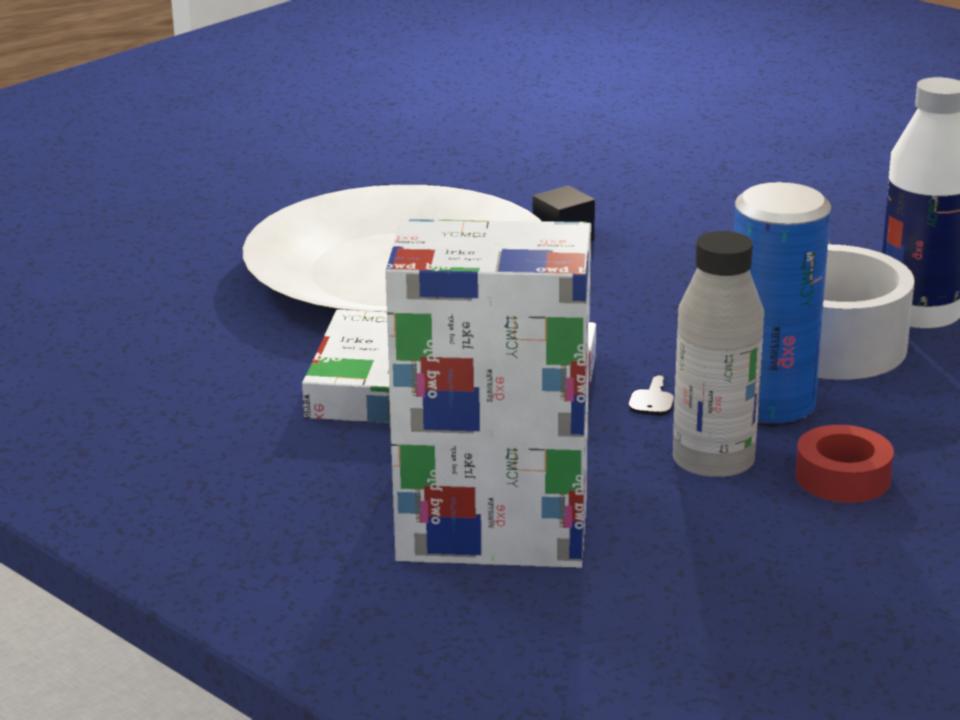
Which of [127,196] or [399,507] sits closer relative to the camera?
[399,507]

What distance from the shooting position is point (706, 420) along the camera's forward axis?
41.57 inches

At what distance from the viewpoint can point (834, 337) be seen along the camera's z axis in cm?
115.9

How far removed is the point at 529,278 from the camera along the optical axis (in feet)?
3.01

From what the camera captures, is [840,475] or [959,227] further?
[959,227]

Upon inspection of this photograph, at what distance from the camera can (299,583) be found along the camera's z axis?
38.66 inches

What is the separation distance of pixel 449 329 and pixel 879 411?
0.32 m

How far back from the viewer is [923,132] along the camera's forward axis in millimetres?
1185

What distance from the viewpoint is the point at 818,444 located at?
3.507 feet

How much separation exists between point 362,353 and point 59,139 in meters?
0.51

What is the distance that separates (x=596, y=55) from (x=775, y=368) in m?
0.68

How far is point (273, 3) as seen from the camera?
274.8 cm

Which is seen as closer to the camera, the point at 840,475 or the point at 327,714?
the point at 327,714

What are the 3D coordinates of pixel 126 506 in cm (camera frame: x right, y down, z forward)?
(-19.2, 8.0, 105.0)

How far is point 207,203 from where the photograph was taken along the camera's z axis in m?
1.43

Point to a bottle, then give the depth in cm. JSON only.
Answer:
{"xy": [928, 203], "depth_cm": 119.3}

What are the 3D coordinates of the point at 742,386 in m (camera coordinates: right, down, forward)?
(0.143, 0.014, 1.048)

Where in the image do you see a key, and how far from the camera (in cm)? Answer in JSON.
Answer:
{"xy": [652, 400], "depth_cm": 114.3}

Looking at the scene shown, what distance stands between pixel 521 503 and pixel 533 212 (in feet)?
1.38
